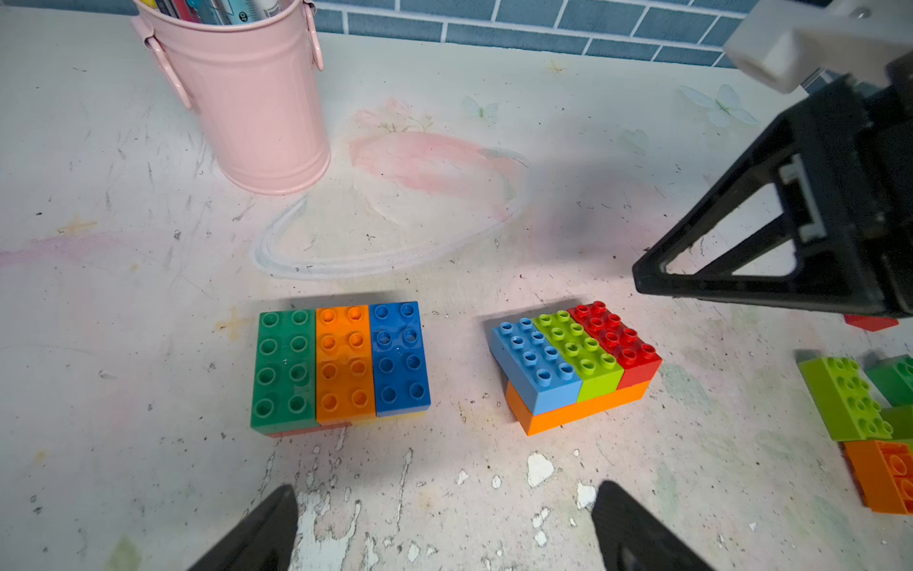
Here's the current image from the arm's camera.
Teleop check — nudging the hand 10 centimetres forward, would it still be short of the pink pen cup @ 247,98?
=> yes
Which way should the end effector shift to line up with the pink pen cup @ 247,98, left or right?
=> Left, I think.
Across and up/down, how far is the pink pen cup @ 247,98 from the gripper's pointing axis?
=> Shift 12.8 centimetres to the left and 10.6 centimetres up.
